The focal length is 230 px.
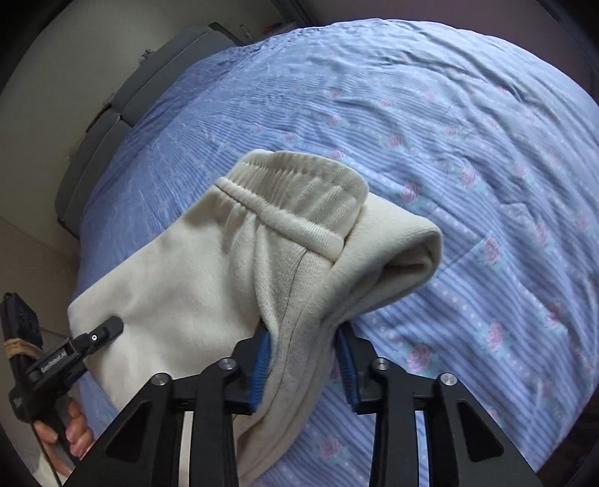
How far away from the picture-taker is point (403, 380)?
0.215 ft

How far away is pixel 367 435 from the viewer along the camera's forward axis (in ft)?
0.432

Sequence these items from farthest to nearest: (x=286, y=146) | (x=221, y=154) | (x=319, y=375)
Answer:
(x=221, y=154) → (x=286, y=146) → (x=319, y=375)

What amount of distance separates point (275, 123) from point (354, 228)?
0.276 meters

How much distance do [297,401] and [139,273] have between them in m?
0.201

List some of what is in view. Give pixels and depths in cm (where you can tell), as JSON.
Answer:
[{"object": "grey headboard", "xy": [112, 124]}, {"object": "ribbed elastic waistband", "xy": [292, 195], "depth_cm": 14.2}, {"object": "pants", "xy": [240, 262], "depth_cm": 15.0}]

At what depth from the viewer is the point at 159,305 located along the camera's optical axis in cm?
18.4

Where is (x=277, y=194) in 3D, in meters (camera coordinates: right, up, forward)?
(-0.017, 0.042, 0.150)

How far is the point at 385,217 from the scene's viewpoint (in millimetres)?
112

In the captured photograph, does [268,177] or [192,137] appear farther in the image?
[192,137]

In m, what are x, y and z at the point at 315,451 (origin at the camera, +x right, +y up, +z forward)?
(0.010, -0.162, 0.141)

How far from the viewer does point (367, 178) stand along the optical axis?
20.6 centimetres

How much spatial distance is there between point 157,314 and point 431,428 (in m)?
0.225

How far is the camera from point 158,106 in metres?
0.882

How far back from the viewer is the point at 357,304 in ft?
0.374

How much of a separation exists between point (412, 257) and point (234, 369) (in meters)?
0.099

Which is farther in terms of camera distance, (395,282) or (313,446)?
(313,446)

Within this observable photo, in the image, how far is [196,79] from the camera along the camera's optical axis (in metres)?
0.827
